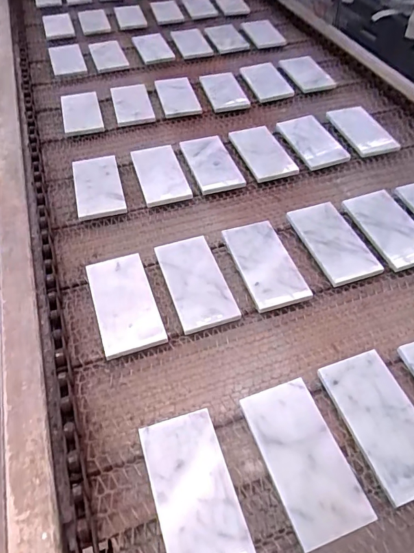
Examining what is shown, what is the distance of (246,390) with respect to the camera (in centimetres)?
50.8

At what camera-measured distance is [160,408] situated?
50.2 cm

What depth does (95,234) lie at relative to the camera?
0.683 m

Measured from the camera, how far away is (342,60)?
3.797ft

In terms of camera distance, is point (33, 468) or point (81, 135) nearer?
point (33, 468)

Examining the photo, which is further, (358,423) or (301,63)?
(301,63)

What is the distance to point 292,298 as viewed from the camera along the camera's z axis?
1.907 ft

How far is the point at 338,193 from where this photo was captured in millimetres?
766

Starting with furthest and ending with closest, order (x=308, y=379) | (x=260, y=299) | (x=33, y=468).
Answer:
(x=260, y=299)
(x=308, y=379)
(x=33, y=468)

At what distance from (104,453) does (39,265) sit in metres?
0.317

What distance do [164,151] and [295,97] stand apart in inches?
15.18

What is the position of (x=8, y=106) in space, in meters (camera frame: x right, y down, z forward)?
(-0.431, -0.368, 0.916)

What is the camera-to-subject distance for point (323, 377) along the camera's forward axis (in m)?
0.506

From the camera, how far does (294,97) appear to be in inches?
39.08

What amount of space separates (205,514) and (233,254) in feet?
1.154

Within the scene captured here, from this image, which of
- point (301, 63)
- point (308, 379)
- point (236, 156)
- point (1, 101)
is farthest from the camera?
point (301, 63)

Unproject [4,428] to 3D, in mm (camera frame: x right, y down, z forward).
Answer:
(-222, 166, 462)

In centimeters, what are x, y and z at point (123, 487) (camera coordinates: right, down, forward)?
(-8.7, 22.1, 44.3)

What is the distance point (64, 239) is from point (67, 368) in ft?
0.802

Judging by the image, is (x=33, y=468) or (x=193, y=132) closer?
(x=33, y=468)

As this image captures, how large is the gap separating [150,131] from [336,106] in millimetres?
426

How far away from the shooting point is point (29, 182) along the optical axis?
30.41 inches

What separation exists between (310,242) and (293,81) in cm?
61.2
